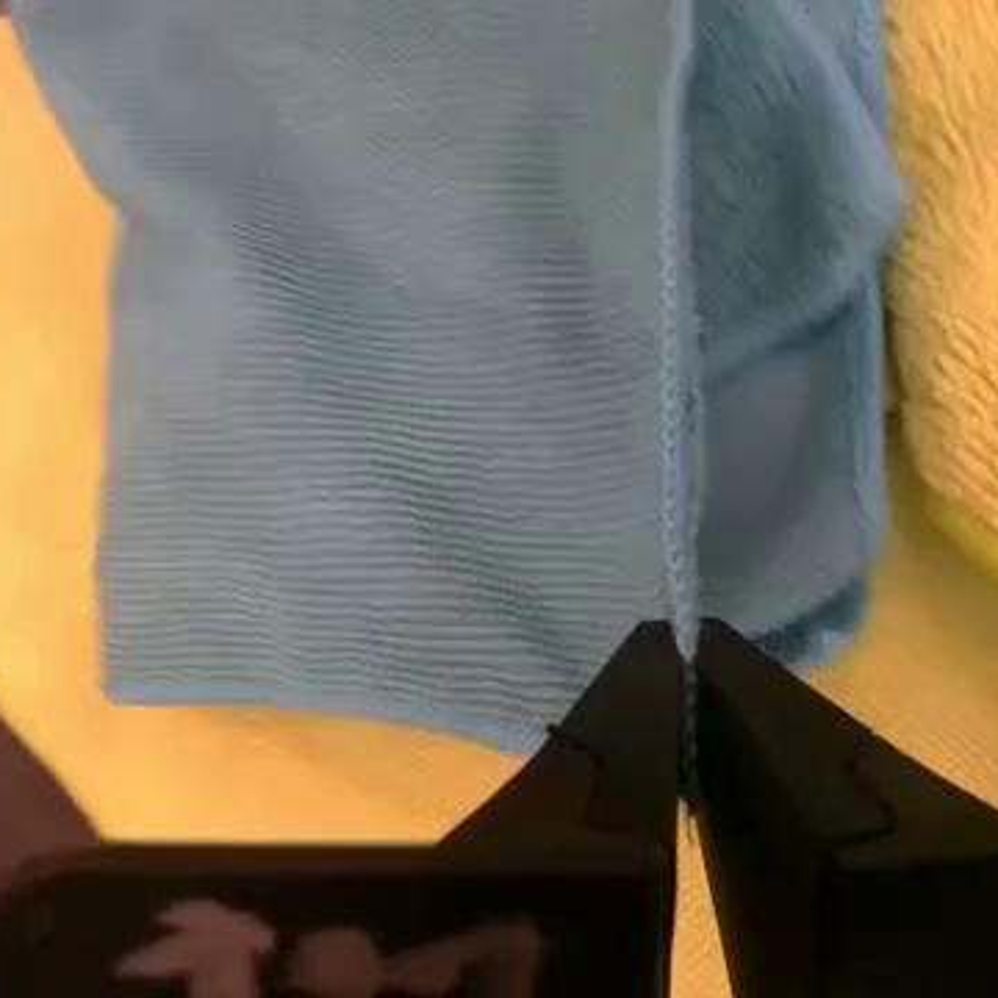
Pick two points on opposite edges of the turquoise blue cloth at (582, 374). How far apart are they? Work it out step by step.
Physical size ≈ 13.1 cm
Edge pixels: (112, 374), (880, 374)
Apparent size = 880 - 112 = 768 px
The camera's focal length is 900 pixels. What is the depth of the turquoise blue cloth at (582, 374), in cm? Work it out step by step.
Distance = focal length · physical size / apparent size = 900 · 13.1 / 768 = 15.4 cm
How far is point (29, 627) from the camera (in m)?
0.19
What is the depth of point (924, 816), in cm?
6.1
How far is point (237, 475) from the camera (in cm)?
15.2
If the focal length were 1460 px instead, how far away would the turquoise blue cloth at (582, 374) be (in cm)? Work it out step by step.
Distance = focal length · physical size / apparent size = 1460 · 13.1 / 768 = 24.9 cm
